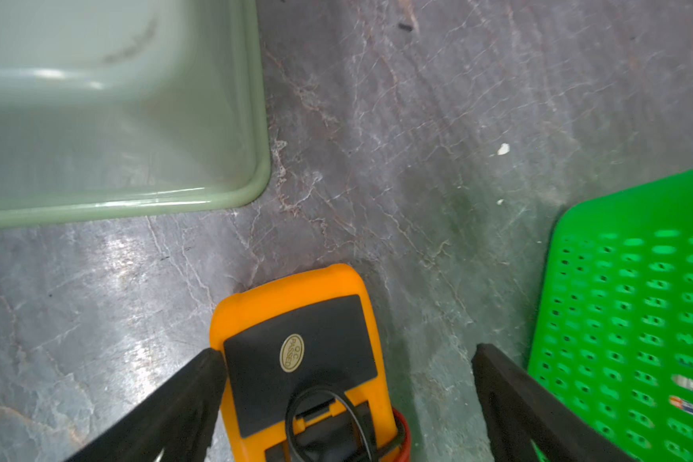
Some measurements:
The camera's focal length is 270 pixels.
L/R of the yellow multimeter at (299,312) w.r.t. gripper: Left
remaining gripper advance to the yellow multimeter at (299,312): 0.6 inches
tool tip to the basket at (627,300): 5.4 inches
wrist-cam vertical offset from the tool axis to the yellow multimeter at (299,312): 0.3 inches up
